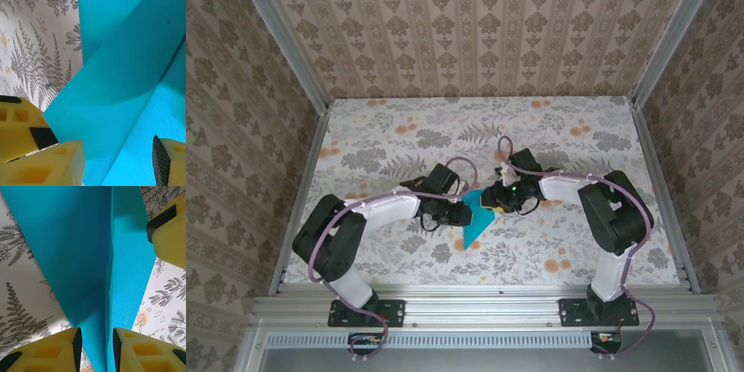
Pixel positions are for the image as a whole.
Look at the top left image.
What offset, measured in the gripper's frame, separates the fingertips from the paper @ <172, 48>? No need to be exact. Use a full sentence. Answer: The hand-frame displacement from the fingertips to the paper @ <172, 48> is 23 mm right, 38 mm up and 20 mm forward.
